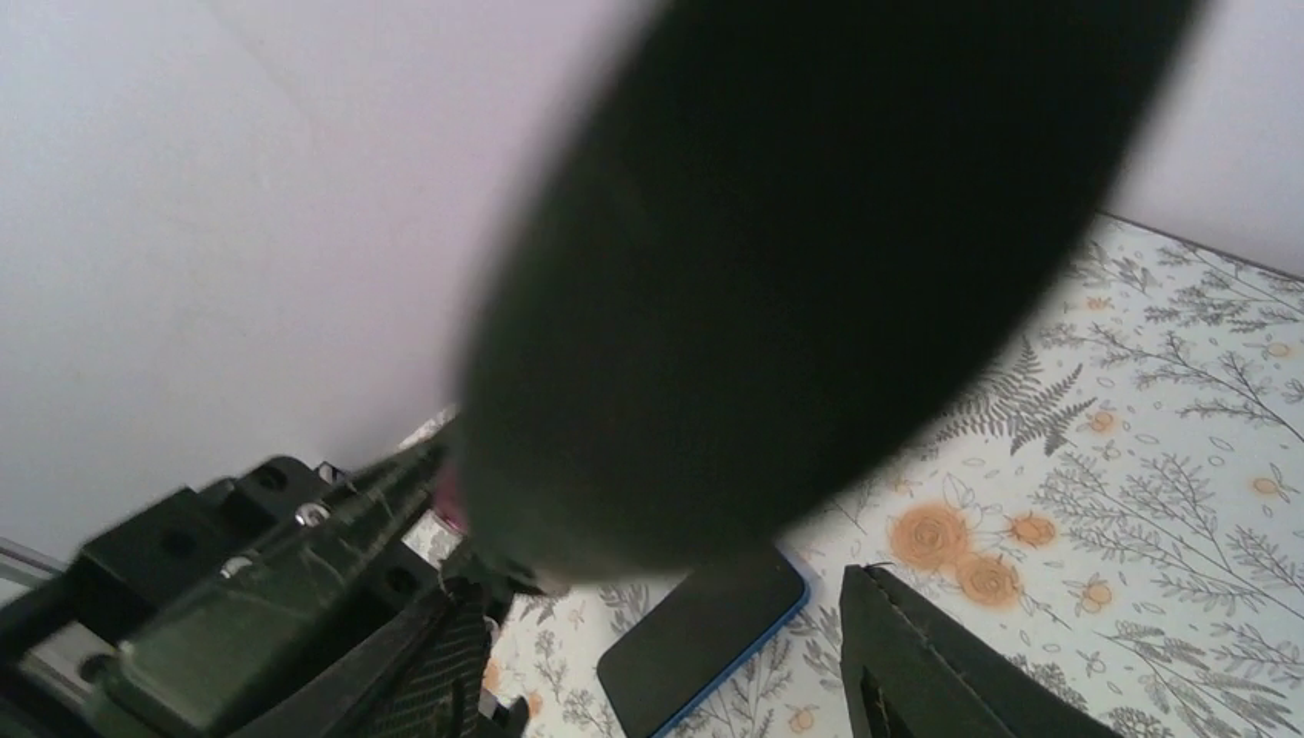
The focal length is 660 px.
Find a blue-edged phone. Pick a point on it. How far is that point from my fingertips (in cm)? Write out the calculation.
Where the fingertips would meet: pixel (668, 609), depth ~ 9.5 cm
Blue-edged phone: pixel (721, 614), depth ~ 42.1 cm
Forward = object depth - fingertip depth = 42.1 - 9.5 = 32.6 cm
Right of the fingertips ~ 4.1 cm
Down from the fingertips ~ 11.9 cm
Straight-line distance = sqrt(forward**2 + right**2 + down**2) = sqrt(32.6**2 + 4.1**2 + 11.9**2) = 34.9 cm
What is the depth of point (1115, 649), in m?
0.32
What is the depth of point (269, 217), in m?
0.65
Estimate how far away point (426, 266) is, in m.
0.74
